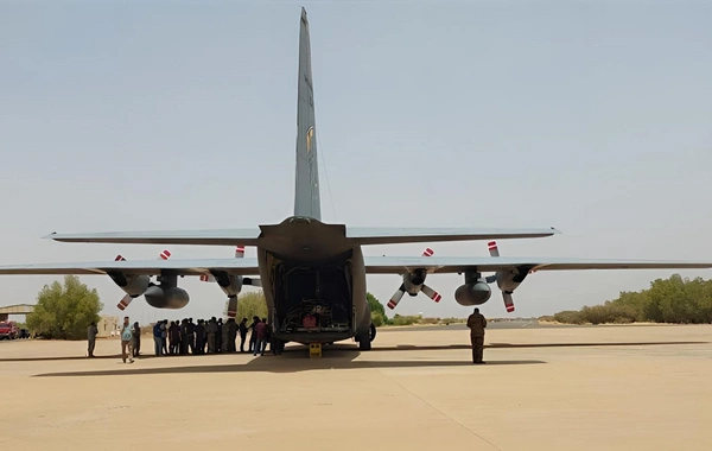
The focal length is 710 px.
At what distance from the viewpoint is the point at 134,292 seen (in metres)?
22.2

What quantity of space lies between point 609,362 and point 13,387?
11623 millimetres

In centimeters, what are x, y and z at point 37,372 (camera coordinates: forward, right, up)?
(1638, -737, -339)

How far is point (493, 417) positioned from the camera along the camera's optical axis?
7.58 metres

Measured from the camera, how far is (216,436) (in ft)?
22.2

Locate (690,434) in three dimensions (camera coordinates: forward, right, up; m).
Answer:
(6.28, 2.96, -1.86)

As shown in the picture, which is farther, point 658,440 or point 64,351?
point 64,351

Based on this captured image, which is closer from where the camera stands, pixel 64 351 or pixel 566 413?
pixel 566 413

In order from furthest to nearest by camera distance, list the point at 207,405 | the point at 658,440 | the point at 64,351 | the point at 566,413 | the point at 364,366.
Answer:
1. the point at 64,351
2. the point at 364,366
3. the point at 207,405
4. the point at 566,413
5. the point at 658,440

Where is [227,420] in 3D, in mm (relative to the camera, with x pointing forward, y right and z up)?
(7762, -1413, -2142)

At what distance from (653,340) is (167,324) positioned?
1691 cm

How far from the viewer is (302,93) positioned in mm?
15477

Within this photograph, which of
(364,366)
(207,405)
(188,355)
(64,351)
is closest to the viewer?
(207,405)

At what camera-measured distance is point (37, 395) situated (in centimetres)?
1099

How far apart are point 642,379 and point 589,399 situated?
295 cm

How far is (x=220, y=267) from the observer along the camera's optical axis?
20.3m

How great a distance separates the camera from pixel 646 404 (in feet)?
27.5

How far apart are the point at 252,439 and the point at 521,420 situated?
2.78m

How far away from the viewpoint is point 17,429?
296 inches

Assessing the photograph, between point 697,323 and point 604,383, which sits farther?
point 697,323

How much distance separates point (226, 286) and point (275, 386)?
11.8 meters

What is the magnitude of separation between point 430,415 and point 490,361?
28.9ft

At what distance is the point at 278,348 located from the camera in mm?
20875
